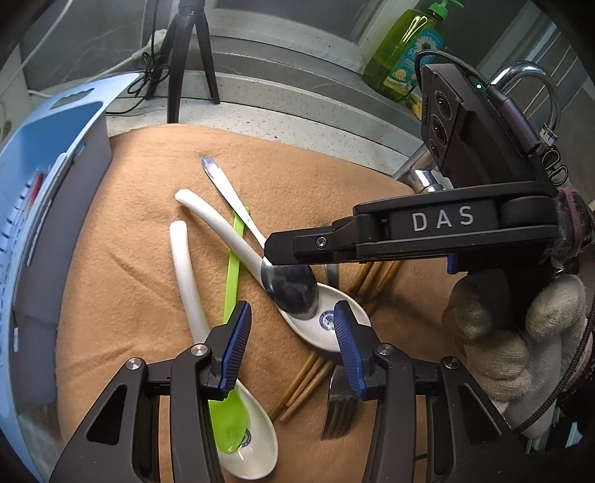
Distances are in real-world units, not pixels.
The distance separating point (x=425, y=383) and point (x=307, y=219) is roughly 6.3in.
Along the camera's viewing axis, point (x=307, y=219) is 7.8in out.
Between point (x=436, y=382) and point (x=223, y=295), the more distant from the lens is point (x=223, y=295).
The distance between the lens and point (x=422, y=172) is 10.9in.
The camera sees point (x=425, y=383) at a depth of 2.5in.
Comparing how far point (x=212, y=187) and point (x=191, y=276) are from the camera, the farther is point (x=212, y=187).
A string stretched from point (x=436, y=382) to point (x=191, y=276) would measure 5.2in.
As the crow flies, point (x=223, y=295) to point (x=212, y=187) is 3.5in.
